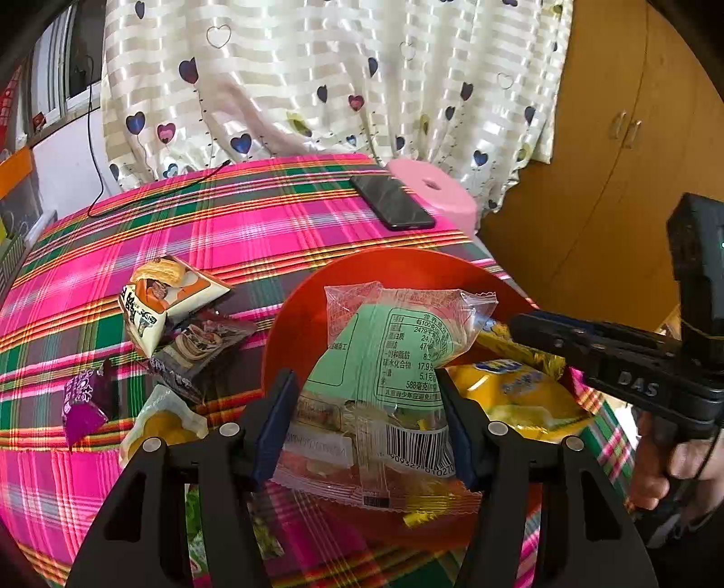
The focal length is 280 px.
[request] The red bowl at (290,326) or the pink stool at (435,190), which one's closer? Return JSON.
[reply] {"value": "red bowl"}
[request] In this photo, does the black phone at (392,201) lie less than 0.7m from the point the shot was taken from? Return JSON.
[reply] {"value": true}
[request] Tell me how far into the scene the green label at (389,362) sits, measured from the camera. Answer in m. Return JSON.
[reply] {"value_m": 0.105}
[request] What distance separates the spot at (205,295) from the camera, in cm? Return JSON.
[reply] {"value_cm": 19.4}
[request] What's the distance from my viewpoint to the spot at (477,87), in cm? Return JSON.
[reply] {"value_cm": 57.1}
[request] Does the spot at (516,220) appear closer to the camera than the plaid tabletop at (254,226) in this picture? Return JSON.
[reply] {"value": false}
